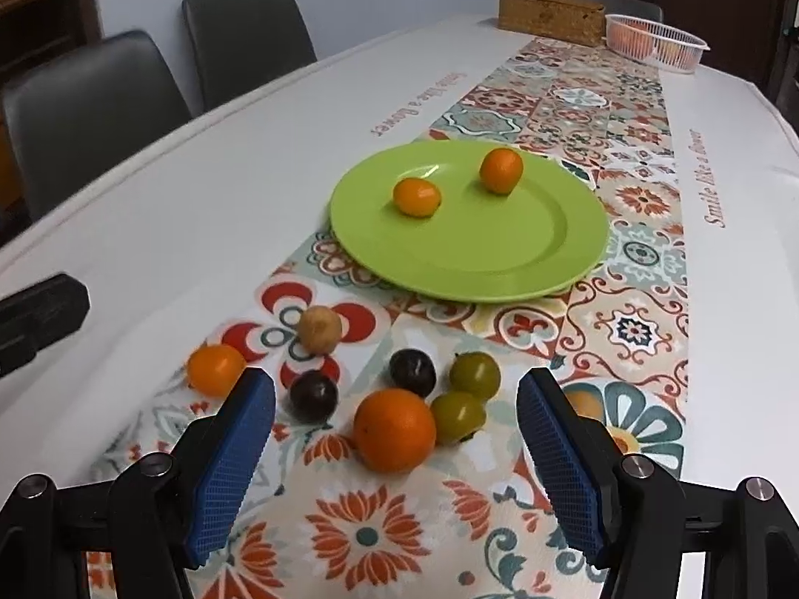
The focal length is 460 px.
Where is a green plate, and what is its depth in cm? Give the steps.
Pixel: (527, 243)
Opposite edges: (329, 207), (607, 235)
Apparent span = √((607 - 329)² + (235 - 207)²) = 279 px
Real span ≈ 21.3 cm
Depth = focal length · real span / apparent span = 460 · 21.3 / 279 = 35.1 cm
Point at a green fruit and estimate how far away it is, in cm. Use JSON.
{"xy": [457, 414], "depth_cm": 20.6}
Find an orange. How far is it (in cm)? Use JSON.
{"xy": [395, 434], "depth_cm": 18.8}
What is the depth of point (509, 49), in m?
0.836
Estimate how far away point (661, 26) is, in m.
0.937
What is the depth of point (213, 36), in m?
0.972
